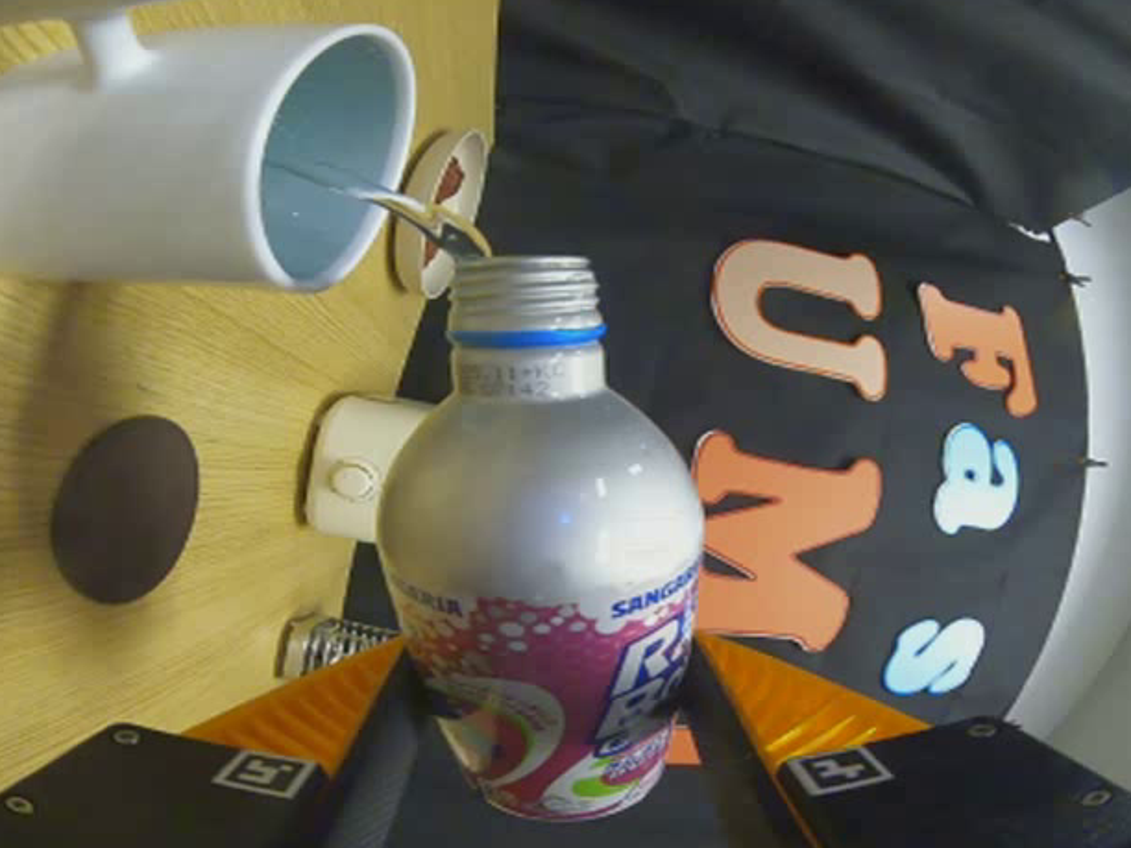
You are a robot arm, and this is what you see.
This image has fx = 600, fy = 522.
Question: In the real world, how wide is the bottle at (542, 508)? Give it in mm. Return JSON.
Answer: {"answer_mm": 59}

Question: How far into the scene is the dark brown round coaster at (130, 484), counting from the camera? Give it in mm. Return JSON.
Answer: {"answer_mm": 220}

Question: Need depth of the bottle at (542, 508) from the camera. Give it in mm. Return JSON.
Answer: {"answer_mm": 96}

